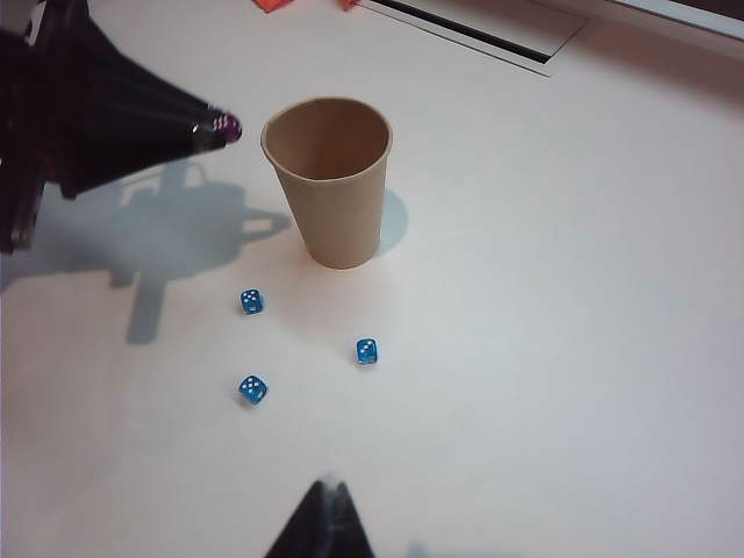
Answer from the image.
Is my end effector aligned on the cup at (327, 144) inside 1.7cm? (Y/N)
N

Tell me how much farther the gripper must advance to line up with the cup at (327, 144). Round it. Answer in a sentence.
Counting only the direction the gripper points, the cup at (327, 144) is ahead of the jaw tips by 28cm.

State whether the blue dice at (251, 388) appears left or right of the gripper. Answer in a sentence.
Aligning the TCP with the blue dice at (251, 388) requires a shift to the left.

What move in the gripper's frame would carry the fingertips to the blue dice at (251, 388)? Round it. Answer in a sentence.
The fingertips will meet the blue dice at (251, 388) after a gripper-frame move of 7cm left, 13cm down and 16cm forward.

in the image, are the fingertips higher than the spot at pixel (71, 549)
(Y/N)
Y.

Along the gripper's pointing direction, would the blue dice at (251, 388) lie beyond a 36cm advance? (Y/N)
N

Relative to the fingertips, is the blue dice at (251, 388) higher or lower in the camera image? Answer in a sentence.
In the camera image, the blue dice at (251, 388) appears higher than the fingertips.

